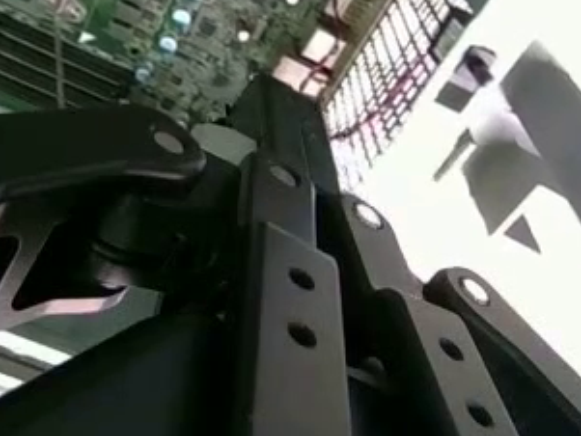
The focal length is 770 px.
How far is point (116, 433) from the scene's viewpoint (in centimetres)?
7.1

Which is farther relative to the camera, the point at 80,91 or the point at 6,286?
the point at 80,91

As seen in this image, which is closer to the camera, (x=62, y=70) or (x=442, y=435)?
(x=442, y=435)

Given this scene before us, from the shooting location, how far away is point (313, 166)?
0.141 metres

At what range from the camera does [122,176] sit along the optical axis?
0.104 metres

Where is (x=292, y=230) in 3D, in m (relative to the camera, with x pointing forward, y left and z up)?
(0.109, 0.000, -0.002)

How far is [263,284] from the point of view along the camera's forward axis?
0.091 meters

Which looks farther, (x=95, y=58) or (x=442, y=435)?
(x=95, y=58)

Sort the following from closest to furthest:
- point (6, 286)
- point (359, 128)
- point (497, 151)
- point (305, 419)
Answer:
point (305, 419) < point (6, 286) < point (359, 128) < point (497, 151)

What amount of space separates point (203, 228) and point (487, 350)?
45 millimetres

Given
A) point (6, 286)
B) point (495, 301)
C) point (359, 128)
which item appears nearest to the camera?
point (6, 286)

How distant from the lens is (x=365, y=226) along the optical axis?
5.06 inches

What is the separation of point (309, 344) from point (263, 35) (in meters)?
0.287

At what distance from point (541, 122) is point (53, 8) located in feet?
0.775

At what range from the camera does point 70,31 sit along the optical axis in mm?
350

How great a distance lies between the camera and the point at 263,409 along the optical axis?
73 millimetres

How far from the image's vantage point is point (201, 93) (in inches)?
14.68

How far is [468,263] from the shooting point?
464 millimetres

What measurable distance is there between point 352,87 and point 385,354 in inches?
8.66

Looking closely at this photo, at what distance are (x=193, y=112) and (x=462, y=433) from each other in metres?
0.311

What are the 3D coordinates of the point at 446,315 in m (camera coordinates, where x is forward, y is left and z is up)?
(0.109, -0.021, -0.013)

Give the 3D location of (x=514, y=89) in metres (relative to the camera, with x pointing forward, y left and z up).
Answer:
(0.394, -0.112, 0.065)

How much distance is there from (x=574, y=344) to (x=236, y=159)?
427mm
